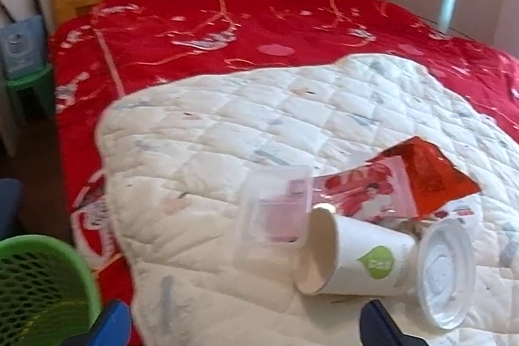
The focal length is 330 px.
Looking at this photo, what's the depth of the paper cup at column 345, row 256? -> 205 millimeters.
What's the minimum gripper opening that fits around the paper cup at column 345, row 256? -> 51 millimeters.
